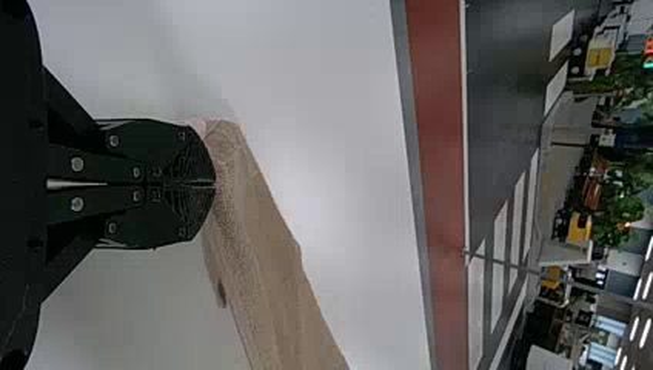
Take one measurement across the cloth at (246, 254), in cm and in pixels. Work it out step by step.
Real size ≈ 10.4 cm
Opposite edges: (207, 270), (292, 236)
Apparent size = √((292 - 207)² + (270 - 236)²) = 92 px
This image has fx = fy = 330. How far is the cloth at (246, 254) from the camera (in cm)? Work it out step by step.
Depth = focal length · real size / apparent size = 330 · 10.4 / 92 = 37.3 cm
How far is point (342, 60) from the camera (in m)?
0.433
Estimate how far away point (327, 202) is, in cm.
45.6
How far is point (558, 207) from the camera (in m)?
8.343
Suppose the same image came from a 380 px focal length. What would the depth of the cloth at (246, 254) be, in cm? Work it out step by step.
Depth = focal length · real size / apparent size = 380 · 10.4 / 92 = 43.0 cm
